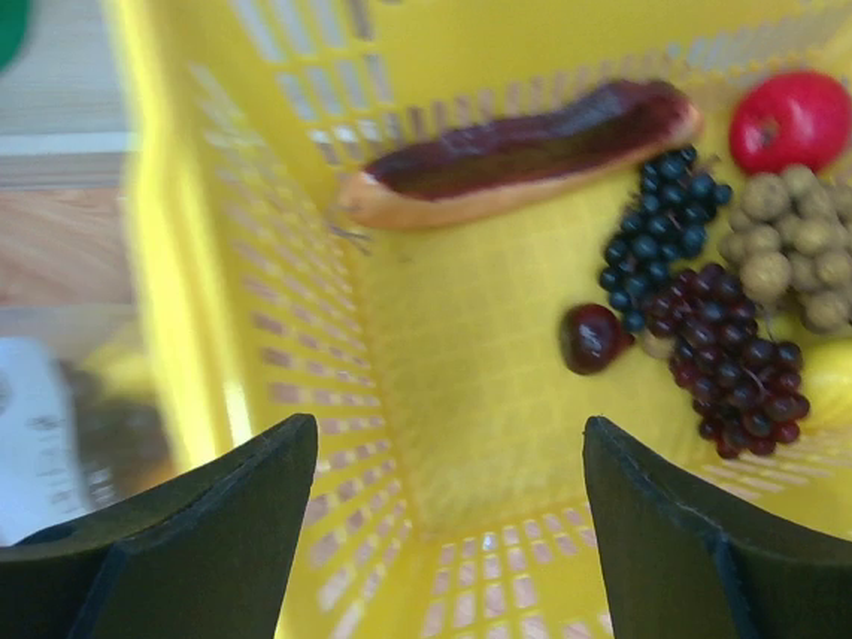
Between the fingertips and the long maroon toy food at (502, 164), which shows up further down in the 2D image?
The fingertips

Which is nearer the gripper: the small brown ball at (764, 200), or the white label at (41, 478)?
The small brown ball

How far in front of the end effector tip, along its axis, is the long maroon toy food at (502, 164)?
26.6 cm

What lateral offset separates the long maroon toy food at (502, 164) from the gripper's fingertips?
2.6 cm right

